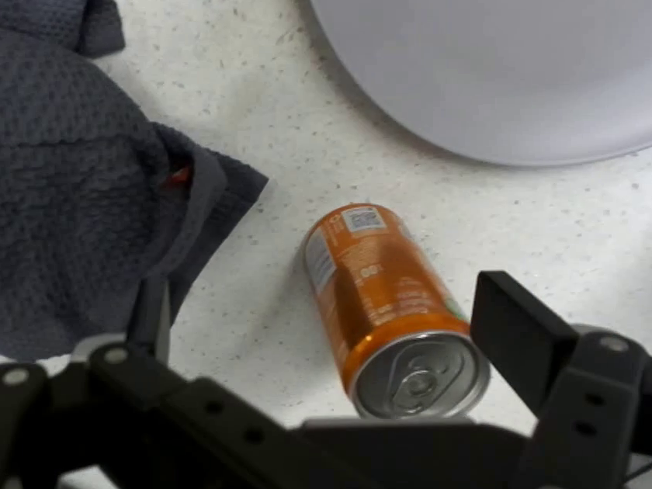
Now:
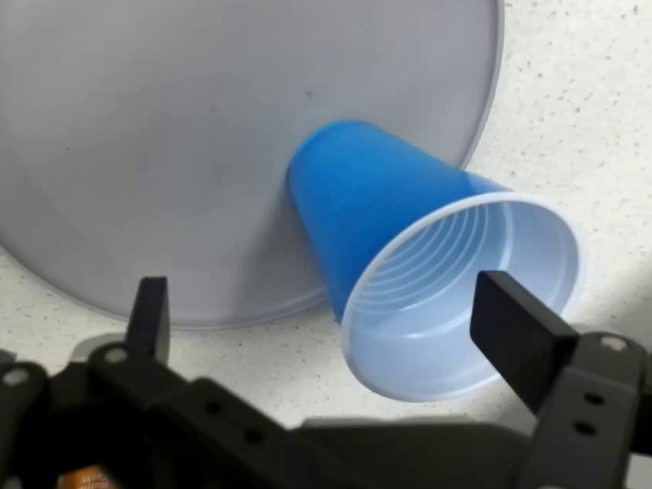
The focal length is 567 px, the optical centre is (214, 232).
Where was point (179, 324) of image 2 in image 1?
[477, 155]
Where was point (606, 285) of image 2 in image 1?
out of view
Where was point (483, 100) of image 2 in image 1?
out of view
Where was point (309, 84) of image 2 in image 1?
out of view
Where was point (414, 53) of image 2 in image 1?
out of view
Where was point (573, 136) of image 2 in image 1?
out of view
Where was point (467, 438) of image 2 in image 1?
on the gripper
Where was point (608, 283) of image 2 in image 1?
out of view
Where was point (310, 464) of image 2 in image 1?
on the gripper
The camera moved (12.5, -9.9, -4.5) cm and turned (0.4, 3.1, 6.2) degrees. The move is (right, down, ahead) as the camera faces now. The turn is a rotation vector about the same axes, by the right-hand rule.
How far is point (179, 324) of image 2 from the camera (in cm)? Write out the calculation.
Match in image 1: (477, 155)
Lens distortion: small
With the camera's turn undone = (477, 155) rotated by (-0.4, -3.1, -6.2) degrees = (431, 135)
Disparity in x = 431 - 179 = 252 px
Pixels from centre = 431 - 214 = 217 px
Depth = (focal length · move right - pixels from centre · move ahead) / disparity = (567 · 12.5 - 217 · (-4.5)) / 252 = (7087.5 - (-976.5)) / 252 = 8064 / 252 = 32.0 cm
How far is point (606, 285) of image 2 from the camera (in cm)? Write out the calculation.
Match in image 1: out of view, so can't triangulate
Estimated depth ≈ 37.6 cm
